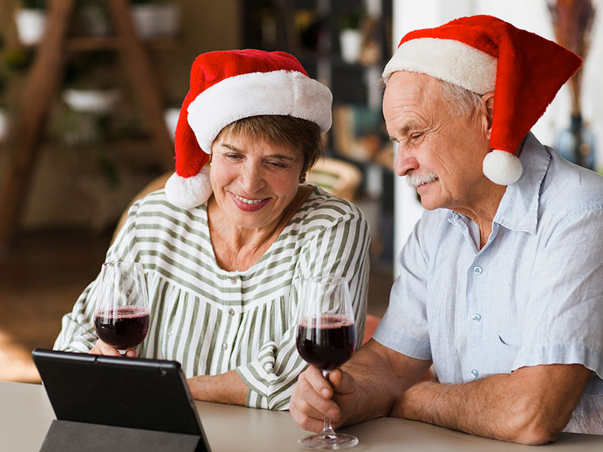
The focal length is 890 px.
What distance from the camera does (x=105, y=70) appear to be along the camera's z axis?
6879 mm

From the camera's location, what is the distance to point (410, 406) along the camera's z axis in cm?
145

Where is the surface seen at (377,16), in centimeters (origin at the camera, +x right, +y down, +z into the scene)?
(45, -124, 524)

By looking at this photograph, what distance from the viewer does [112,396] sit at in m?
1.21

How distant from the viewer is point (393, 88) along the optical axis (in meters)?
1.60

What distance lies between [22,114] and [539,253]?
498cm

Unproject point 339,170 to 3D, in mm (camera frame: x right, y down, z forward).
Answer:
(134, -195, 3113)

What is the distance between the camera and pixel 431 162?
157 cm

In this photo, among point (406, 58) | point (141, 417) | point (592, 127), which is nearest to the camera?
point (141, 417)

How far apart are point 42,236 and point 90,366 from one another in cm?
576

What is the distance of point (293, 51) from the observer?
6332mm

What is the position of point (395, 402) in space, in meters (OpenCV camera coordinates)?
(0.16, 0.30, 1.50)

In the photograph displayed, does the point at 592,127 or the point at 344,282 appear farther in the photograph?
the point at 592,127

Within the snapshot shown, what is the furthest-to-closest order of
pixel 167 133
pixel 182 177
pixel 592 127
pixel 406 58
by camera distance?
pixel 167 133 > pixel 592 127 > pixel 182 177 > pixel 406 58

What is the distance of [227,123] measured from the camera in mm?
1824

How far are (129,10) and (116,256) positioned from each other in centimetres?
399

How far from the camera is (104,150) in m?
6.51

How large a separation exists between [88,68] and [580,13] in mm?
4154

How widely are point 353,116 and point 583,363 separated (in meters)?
4.36

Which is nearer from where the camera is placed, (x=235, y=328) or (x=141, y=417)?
(x=141, y=417)

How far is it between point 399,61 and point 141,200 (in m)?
0.74

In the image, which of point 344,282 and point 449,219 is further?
point 449,219

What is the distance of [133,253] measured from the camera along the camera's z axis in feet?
6.36
